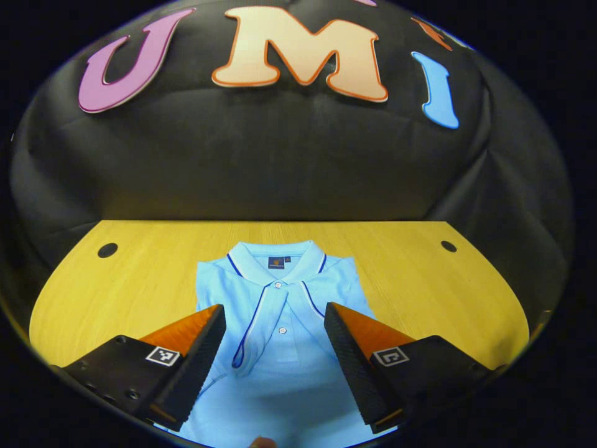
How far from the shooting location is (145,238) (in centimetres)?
32.5

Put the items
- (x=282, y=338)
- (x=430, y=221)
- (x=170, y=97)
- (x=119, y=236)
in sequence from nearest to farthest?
(x=282, y=338) → (x=170, y=97) → (x=119, y=236) → (x=430, y=221)

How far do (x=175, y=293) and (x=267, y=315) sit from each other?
0.465 ft

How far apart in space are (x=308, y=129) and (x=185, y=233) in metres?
0.34

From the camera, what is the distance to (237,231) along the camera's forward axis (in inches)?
15.44

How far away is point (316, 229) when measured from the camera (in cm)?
42.8

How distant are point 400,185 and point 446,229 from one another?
248mm

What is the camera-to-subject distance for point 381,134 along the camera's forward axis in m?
0.35

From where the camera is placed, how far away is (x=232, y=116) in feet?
0.93

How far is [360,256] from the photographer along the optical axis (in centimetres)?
35.6

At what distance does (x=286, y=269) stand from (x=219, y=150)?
0.877 ft

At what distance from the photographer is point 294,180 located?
38.7 cm

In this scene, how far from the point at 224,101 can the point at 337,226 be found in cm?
36.8

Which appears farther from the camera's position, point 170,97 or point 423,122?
point 423,122

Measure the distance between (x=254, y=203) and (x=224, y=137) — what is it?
0.553 ft

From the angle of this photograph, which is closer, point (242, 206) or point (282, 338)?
point (282, 338)

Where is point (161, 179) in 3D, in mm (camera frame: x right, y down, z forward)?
(-278, -107, 328)

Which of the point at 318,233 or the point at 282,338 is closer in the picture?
the point at 282,338

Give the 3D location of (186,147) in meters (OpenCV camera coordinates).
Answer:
(-0.202, -0.163, 0.301)

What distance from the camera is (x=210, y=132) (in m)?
0.29

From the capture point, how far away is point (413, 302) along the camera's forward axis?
26.0 cm

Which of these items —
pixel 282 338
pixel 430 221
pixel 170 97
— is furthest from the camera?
pixel 430 221

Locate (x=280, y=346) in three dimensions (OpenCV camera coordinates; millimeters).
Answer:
(-16, 157, 185)
